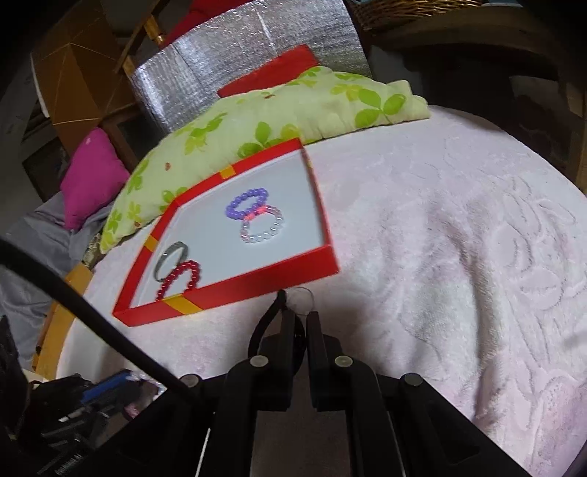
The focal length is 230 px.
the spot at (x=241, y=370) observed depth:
3 inches.
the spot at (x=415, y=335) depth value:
4 inches.
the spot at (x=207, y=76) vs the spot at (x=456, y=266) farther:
The spot at (x=207, y=76).
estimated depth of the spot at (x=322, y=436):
4 inches.
